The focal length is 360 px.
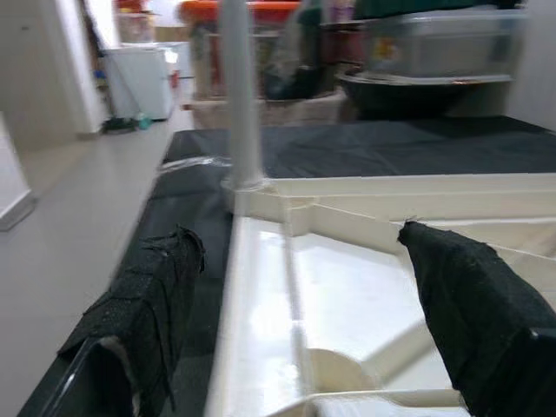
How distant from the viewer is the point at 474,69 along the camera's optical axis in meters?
0.832

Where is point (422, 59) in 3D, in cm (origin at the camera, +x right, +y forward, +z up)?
(32.3, 81.0, 34.4)

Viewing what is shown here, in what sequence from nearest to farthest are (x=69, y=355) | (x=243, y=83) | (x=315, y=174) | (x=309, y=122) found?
(x=69, y=355)
(x=243, y=83)
(x=315, y=174)
(x=309, y=122)

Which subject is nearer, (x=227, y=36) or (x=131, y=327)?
(x=131, y=327)

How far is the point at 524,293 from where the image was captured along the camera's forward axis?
67 millimetres

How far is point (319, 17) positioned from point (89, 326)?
1.204 m

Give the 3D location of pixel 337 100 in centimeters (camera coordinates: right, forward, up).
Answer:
(17.4, 111.3, 34.2)

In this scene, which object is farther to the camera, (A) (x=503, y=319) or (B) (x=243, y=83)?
(B) (x=243, y=83)

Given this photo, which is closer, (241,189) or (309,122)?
(241,189)

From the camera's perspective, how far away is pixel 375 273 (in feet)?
1.033

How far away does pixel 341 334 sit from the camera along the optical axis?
0.245 m

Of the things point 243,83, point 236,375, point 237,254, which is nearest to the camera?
point 236,375

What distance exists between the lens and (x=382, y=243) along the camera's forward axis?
0.344m

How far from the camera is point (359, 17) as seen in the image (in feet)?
3.293

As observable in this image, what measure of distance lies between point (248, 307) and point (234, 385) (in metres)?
0.064

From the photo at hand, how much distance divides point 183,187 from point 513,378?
0.440m

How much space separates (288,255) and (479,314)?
0.829 feet

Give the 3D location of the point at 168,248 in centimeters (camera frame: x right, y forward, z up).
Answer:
(-2.7, 8.4, -1.0)

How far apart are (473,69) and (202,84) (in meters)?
0.764

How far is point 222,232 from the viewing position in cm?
36.4

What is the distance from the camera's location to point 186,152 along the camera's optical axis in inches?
22.87

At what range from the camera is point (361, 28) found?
103.0 cm

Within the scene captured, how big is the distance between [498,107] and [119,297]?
103.8 cm
